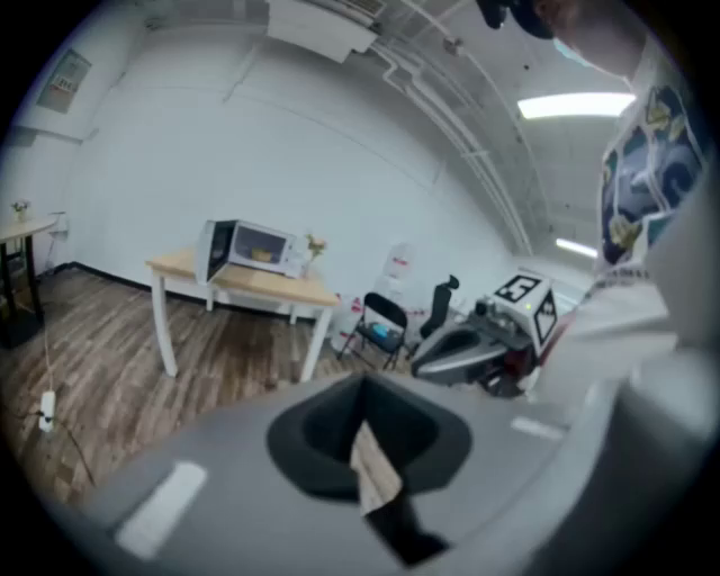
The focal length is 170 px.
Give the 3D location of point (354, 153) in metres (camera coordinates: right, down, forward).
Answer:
(-0.060, -1.440, 1.560)

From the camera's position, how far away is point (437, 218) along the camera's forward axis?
7.917ft

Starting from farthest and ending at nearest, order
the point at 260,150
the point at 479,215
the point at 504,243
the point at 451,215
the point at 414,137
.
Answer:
the point at 504,243
the point at 479,215
the point at 451,215
the point at 414,137
the point at 260,150

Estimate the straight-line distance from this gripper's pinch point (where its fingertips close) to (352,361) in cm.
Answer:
179.8

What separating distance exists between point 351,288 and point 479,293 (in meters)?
3.805

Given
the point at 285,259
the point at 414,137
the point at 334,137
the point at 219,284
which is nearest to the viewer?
the point at 219,284

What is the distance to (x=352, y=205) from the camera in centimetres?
176.8

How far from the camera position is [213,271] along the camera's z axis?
0.546 metres

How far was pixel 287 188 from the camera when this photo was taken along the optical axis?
1.417 m

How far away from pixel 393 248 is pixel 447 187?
1.418m

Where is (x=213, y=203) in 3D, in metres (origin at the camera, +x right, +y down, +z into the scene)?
(-1.322, -0.750, 1.148)

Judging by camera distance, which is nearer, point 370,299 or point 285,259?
point 285,259

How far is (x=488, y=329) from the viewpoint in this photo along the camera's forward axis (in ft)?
0.575

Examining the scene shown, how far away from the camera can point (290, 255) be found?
36.67 inches

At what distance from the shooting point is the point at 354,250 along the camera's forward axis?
6.487 feet

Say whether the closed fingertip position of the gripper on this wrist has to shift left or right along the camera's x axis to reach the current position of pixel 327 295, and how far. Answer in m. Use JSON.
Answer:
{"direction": "left", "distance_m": 0.197}

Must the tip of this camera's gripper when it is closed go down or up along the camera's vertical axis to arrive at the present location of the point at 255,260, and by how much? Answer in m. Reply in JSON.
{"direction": "up", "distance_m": 0.202}

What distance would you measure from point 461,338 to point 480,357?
52 mm

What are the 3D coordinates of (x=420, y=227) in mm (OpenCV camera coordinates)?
(863, -851, 2311)

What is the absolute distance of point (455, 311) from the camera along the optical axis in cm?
274.1

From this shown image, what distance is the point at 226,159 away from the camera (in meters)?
1.061

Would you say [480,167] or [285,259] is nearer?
[285,259]

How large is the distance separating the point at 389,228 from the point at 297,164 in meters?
1.291

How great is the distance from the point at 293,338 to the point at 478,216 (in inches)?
152.64

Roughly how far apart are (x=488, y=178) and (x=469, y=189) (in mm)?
529

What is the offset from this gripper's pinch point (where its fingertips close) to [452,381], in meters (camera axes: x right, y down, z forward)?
(0.090, 0.048, 0.043)

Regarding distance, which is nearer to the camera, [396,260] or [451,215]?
[396,260]
